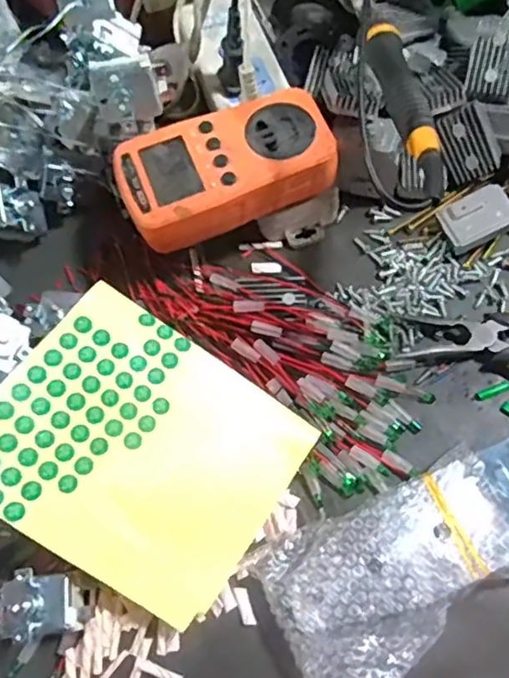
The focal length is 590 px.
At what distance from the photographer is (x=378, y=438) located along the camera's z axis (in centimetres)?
34.5

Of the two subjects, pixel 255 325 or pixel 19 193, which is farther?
pixel 19 193

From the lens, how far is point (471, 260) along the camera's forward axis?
388 millimetres

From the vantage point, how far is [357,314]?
372 mm

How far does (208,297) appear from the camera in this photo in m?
0.375

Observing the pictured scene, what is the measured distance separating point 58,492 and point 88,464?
2.0cm

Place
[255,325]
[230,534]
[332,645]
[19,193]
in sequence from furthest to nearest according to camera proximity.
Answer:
1. [19,193]
2. [255,325]
3. [230,534]
4. [332,645]

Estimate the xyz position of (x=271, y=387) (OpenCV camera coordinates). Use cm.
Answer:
(1.1, 3.1, 35.5)

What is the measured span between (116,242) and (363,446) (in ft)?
0.708

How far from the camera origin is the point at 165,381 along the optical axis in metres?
0.334

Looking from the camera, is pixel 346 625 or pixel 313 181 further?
pixel 313 181

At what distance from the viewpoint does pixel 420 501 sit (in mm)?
308

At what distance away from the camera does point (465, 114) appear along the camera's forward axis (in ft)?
1.235

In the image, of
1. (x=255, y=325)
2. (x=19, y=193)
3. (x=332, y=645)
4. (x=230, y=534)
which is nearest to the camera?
(x=332, y=645)

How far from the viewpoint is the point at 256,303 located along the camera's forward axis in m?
0.371

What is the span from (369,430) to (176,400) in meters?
0.115

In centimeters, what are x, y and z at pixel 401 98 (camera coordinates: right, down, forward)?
(8.2, -13.2, 33.0)

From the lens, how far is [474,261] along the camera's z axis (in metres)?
0.387

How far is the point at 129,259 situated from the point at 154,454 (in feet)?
0.480

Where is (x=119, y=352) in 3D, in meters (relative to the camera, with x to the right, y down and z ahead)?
(-0.073, 0.009, 0.333)

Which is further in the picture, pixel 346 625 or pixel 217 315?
pixel 217 315

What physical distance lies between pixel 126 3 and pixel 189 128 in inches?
6.36

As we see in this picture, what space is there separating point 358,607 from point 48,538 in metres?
0.162
